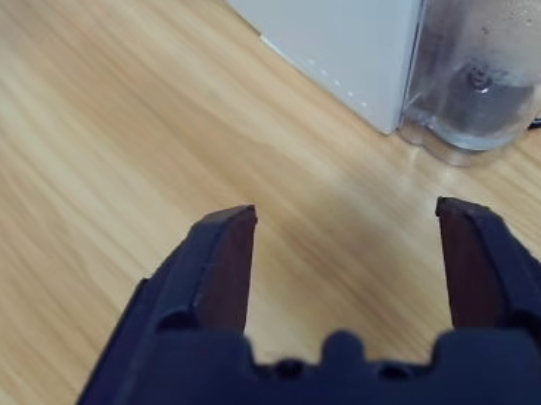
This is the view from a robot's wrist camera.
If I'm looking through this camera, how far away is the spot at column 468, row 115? The camera is separated from the spot at column 468, row 115 by 22.7 centimeters.
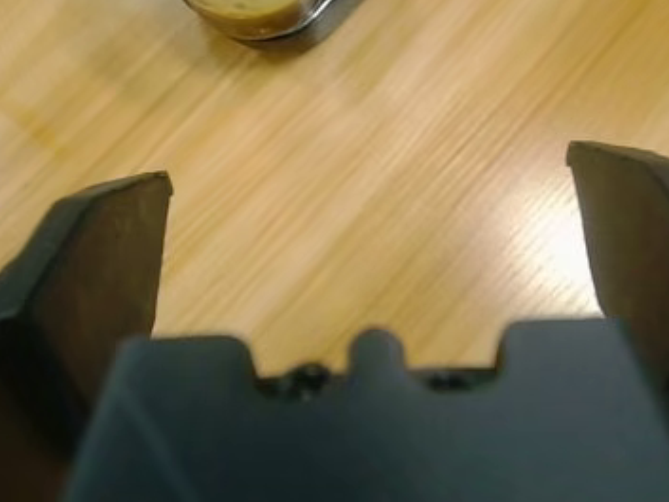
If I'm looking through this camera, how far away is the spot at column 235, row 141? The camera is separated from the spot at column 235, row 141 by 26.4 centimeters.
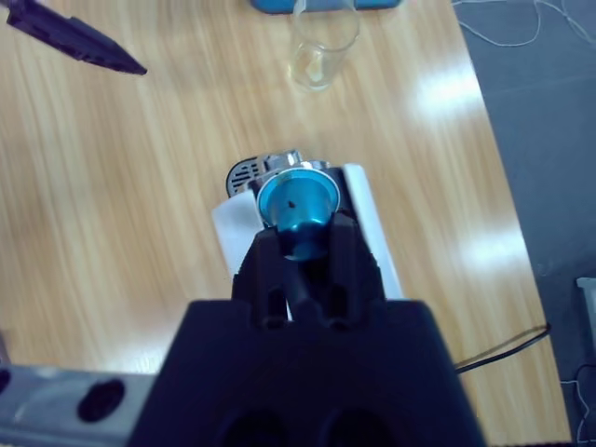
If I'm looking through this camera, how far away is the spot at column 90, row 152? The camera is separated from the spot at column 90, row 152 by 31.5 centimeters.
